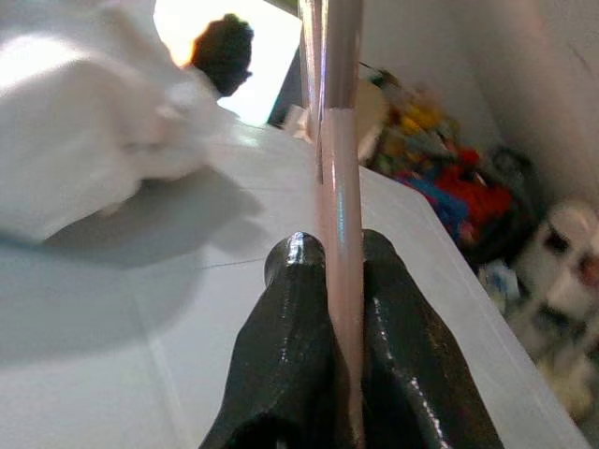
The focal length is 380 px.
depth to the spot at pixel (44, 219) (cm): 18
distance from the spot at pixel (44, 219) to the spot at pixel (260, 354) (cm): 16
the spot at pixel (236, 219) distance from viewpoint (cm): 29
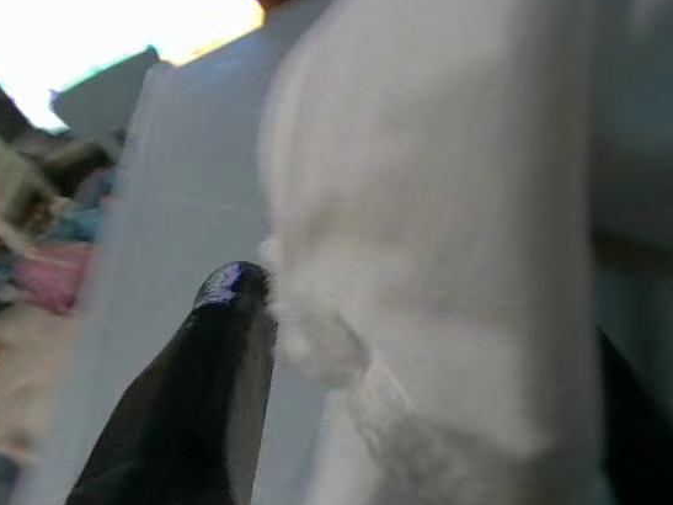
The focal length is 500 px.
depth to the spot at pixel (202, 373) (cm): 7
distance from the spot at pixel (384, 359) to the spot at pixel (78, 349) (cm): 22
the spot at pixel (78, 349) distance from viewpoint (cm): 24
